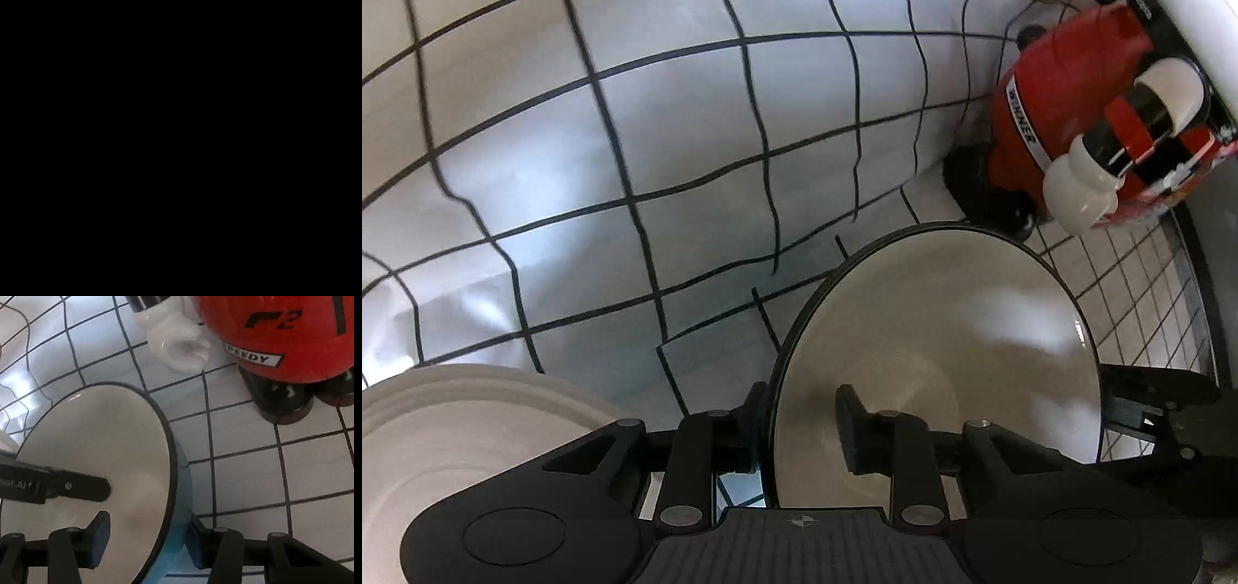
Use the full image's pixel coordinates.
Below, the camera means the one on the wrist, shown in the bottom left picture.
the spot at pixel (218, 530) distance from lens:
4 in.
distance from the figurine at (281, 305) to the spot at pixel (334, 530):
5 in.
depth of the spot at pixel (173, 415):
8 in.
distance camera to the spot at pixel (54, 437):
6 in.
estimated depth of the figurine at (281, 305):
3 in.
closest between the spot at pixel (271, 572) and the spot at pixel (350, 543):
The spot at pixel (271, 572).
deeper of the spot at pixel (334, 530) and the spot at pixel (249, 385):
The spot at pixel (249, 385).
